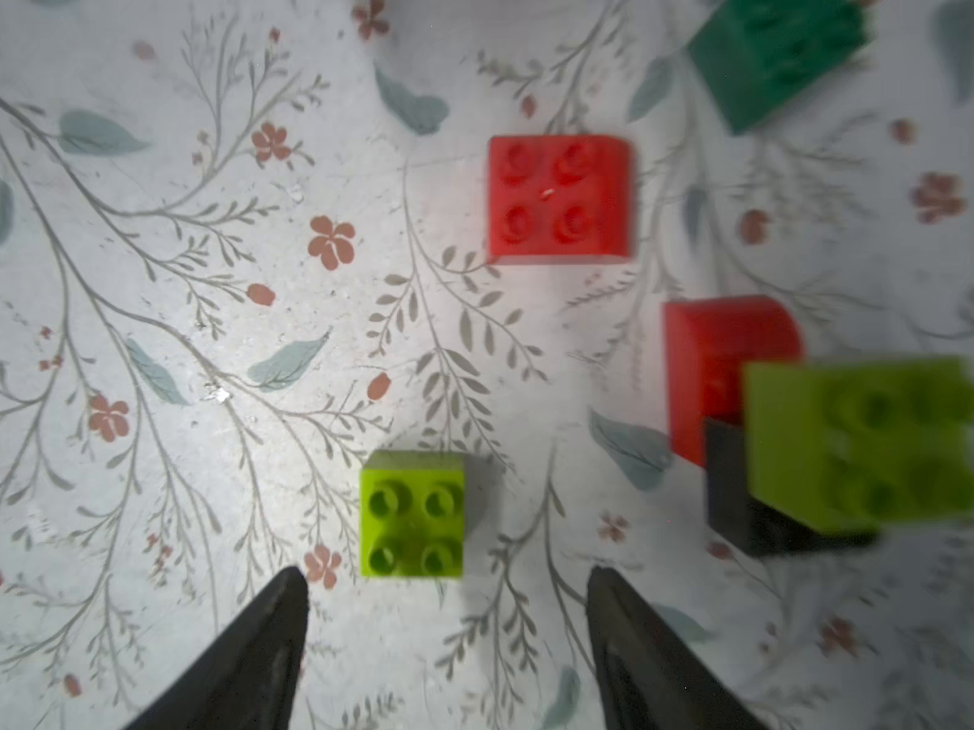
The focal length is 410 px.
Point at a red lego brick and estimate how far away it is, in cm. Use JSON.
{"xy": [557, 179], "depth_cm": 11.9}
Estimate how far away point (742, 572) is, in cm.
14.6
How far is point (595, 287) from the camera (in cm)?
14.0
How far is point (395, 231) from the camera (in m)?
0.139
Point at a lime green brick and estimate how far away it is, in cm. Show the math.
Pixel: (411, 484)
Edges: (360, 513), (464, 514)
Apparent size = √((464 − 360)² + (514 − 513)²) = 104 px
Actual size ≈ 3.1 cm
Distance from the camera = focal length × actual size / apparent size = 410 × 3.1 / 104 = 12.2 cm
